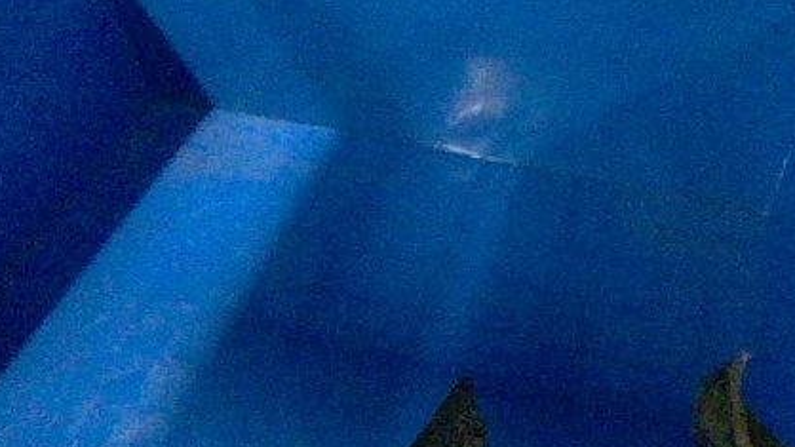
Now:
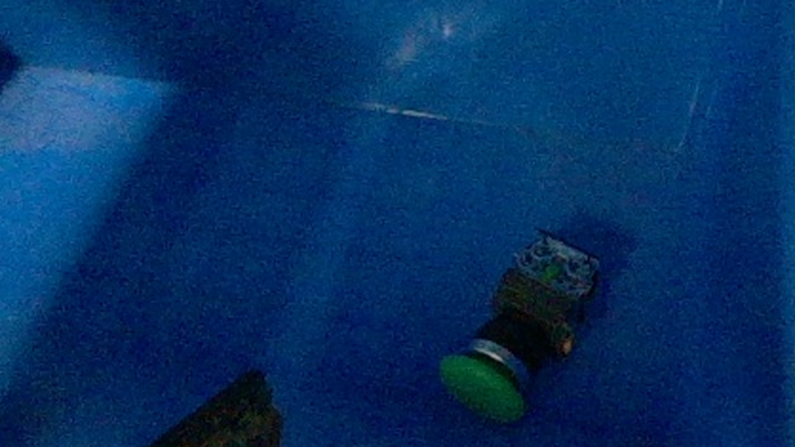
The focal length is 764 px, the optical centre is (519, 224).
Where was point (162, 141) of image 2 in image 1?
[330, 177]
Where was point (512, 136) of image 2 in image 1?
[623, 190]
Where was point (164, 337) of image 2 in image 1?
[334, 334]
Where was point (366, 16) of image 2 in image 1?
[516, 84]
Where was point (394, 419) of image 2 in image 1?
[526, 411]
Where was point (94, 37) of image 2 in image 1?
[282, 89]
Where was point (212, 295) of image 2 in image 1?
[372, 303]
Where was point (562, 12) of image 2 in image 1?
[680, 90]
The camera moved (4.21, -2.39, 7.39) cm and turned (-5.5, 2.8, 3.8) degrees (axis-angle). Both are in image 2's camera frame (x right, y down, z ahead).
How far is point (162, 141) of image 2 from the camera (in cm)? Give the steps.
Same point in image 1: (330, 177)
Lens distortion: small
With the camera's turn undone = (330, 177) rotated by (5.5, -2.8, -3.8) degrees = (283, 116)
Shift in x = 283 − 162 = 121 px
Pixels from centre = 283 − 519 = -236 px
Depth = (focal length × move right − pixels from centre × move ahead) ÷ shift = (764 × 4.21 − (-236) × 7.39) ÷ 121 = (3216.44 − (-1744.04)) ÷ 121 = 4960.48 ÷ 121 = 41.0 cm
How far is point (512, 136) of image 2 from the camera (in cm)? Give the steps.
Same point in image 1: (623, 190)
Lens distortion: small
With the camera's turn undone = (623, 190) rotated by (5.5, -2.8, -3.8) degrees = (581, 111)
Shift in x = 581 − 512 = 69 px
Pixels from centre = 581 − 519 = 62 px
Depth = (focal length × move right − pixels from centre × move ahead) ÷ shift = (764 × 4.21 − 62 × 7.39) ÷ 69 = (3216.44 − 458.18) ÷ 69 = 2758.26 ÷ 69 = 40.0 cm
